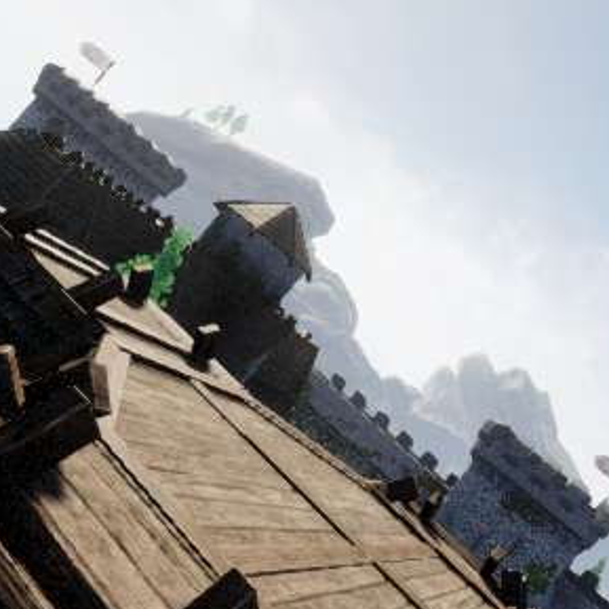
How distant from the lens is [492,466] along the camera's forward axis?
50052 mm

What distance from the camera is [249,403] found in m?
8.99

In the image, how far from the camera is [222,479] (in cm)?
558

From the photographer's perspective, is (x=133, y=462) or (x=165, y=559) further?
(x=133, y=462)

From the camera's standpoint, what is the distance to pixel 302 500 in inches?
263

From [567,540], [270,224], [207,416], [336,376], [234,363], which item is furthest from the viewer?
[336,376]

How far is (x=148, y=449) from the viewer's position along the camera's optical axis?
16.6ft

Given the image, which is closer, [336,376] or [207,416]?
[207,416]

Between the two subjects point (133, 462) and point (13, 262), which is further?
point (13, 262)

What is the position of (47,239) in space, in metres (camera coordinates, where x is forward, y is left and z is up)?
(9.29, 3.25, 0.83)

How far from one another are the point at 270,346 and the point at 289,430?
23.7 meters

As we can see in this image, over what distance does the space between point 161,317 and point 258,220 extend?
84.1 feet

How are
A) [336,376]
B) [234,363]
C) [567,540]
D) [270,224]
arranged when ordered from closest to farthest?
[234,363]
[270,224]
[567,540]
[336,376]

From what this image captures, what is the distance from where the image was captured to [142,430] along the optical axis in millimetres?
5318

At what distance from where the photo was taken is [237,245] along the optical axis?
35060 mm

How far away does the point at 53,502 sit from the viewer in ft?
11.2

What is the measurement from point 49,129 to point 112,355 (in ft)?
216

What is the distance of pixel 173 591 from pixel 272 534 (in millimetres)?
1899

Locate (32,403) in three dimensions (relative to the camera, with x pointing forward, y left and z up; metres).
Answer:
(3.98, 1.48, -0.56)

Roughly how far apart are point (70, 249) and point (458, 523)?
46594 millimetres

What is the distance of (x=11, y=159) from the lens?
25.8 m

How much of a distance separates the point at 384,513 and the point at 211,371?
3000mm

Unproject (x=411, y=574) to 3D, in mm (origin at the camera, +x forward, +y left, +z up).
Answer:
(7091, -1174, -2907)
